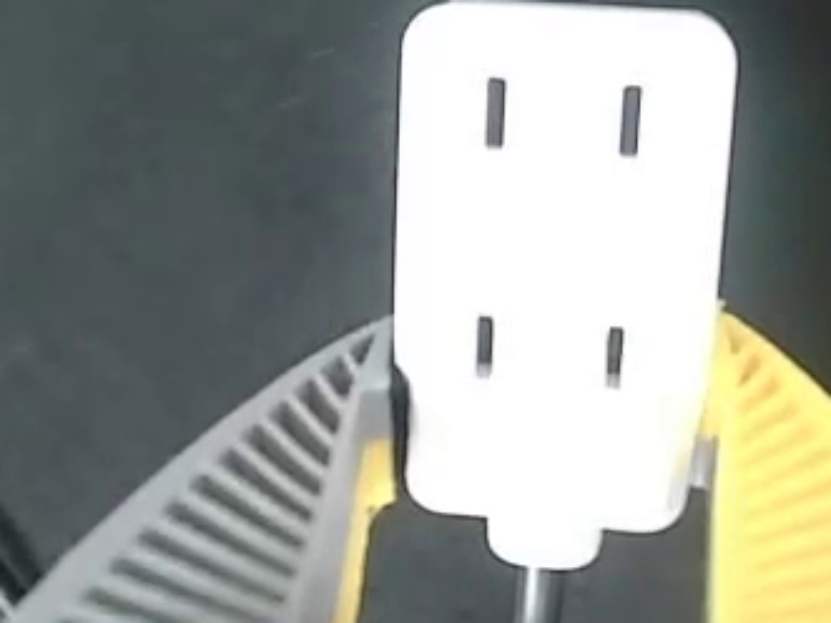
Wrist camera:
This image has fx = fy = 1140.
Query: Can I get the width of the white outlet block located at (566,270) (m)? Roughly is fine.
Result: My estimate is 0.03 m.
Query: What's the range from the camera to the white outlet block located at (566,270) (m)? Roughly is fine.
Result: The camera is 0.12 m from the white outlet block located at (566,270).
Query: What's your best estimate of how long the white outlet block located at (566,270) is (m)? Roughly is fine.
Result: Probably 0.06 m.
